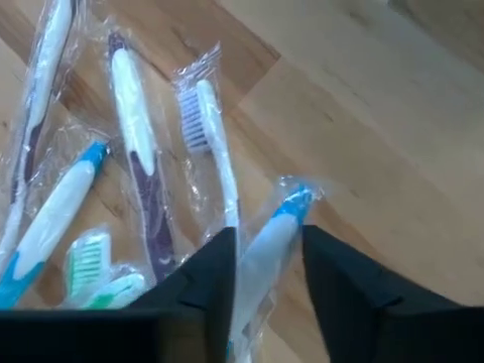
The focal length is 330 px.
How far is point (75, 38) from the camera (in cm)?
16.0
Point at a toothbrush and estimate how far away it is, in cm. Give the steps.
Location: (49, 225)
Opposite edges: (34, 219), (62, 236)
Size in pixels = sqrt((62 - 34)^2 + (236 - 219)^2) = 33 px
Physical size ≈ 1.4 cm
Distance from the camera = focal length * physical size / size in pixels = 330 * 1.4 / 33 = 14.0 cm
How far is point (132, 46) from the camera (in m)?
0.15
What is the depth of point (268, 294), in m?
0.13
